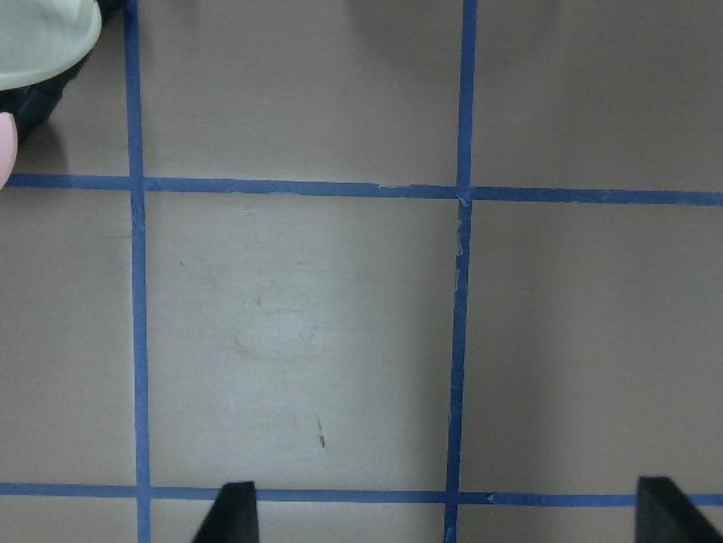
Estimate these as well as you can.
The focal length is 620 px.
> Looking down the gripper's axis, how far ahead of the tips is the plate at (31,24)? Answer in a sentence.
In the pointing direction, the distance still to close between the jaws and the plate at (31,24) is 9.3 in.
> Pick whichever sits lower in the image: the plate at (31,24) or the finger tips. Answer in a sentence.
In the image, the finger tips appear lower than the plate at (31,24).
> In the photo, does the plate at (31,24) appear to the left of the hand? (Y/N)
Y
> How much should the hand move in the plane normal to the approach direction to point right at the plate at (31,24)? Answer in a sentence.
Aligning the claw with the plate at (31,24) in the gripper frame takes 9.3 in left and 7.3 in up.
